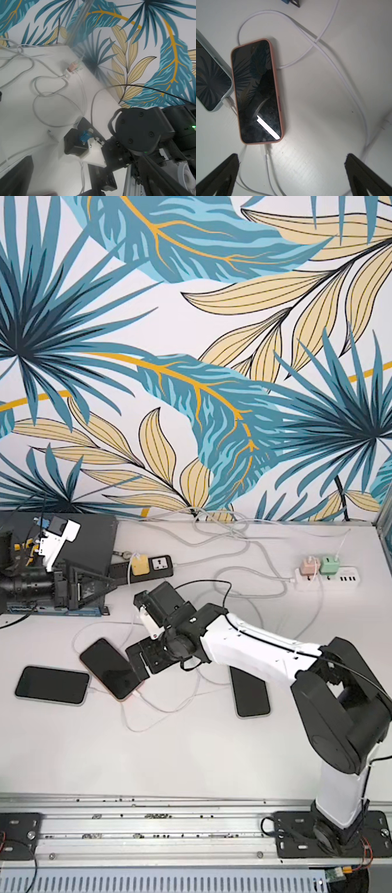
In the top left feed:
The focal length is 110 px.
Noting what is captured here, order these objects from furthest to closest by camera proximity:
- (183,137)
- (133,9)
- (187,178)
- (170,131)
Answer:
1. (187,178)
2. (133,9)
3. (183,137)
4. (170,131)

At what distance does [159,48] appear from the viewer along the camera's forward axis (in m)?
0.64

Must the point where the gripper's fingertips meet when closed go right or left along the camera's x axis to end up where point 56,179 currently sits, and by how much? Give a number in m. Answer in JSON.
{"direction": "left", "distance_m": 0.108}

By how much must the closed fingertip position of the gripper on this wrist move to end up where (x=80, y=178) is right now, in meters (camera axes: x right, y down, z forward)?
(-0.046, 0.190, 0.253)

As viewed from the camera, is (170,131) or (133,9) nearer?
(170,131)

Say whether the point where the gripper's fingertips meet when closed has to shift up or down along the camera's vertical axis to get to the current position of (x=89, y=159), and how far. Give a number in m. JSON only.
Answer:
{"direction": "down", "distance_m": 0.047}

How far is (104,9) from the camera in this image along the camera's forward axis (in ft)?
2.16

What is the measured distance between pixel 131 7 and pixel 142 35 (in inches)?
5.80

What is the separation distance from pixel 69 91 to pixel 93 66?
0.36m

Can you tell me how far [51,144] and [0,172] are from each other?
5.24 inches

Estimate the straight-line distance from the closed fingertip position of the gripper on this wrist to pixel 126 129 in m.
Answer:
0.09

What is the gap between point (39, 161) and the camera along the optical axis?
0.957 feet

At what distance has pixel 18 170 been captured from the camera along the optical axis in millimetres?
70

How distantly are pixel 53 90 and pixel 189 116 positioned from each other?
43.9 centimetres

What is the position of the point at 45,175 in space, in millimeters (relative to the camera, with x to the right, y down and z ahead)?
(-145, 198, 285)

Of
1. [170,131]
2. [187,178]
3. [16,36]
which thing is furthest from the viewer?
[187,178]

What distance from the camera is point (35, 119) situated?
1.132 ft

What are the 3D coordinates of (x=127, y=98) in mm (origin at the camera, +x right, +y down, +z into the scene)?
(209, 5, 822)

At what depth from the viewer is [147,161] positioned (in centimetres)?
8.8

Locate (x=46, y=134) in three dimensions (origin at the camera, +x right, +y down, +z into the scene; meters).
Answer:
(-0.170, 0.113, 0.343)

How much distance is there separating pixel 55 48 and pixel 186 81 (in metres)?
0.77

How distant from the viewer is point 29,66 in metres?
0.44

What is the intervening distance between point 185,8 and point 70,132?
0.72 meters

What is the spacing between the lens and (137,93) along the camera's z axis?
782 millimetres

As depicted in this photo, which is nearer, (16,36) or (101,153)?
(101,153)

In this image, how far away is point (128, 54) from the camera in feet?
2.32
